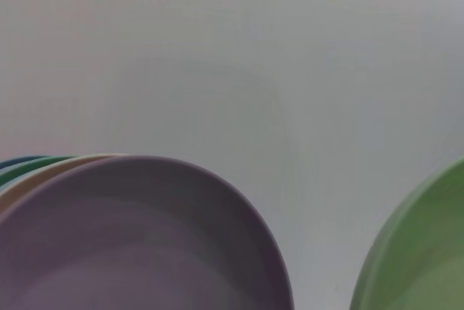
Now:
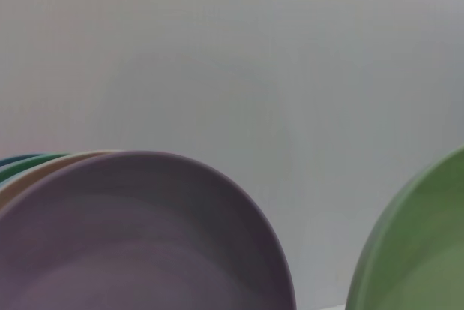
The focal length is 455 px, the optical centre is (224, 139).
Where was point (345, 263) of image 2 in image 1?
[346, 273]
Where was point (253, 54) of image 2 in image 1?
[259, 61]
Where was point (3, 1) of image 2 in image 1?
[12, 4]
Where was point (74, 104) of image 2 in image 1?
[80, 107]
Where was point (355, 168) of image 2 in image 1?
[358, 178]
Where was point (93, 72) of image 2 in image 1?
[99, 75]
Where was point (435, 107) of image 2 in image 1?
[439, 119]
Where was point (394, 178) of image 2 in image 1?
[397, 189]
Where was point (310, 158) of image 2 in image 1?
[313, 167]
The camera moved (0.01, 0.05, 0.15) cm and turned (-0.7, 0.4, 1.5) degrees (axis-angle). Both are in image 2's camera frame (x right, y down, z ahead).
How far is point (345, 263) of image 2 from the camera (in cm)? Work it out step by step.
Same point in image 1: (346, 273)
Lens distortion: small
With the camera's turn undone = (346, 273) rotated by (0.7, -0.4, -1.5) degrees = (346, 264)
Shift in x = 346 - 345 = 1 px, too small to triangulate
Estimated depth ~ 51.7 cm
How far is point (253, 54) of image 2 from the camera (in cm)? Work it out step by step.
Same point in image 1: (259, 61)
Lens distortion: small
With the camera's turn undone = (259, 61) rotated by (0.7, -0.4, -1.5) degrees = (254, 54)
Shift in x = 254 - 253 = 1 px, too small to triangulate
Estimated depth ~ 49.1 cm
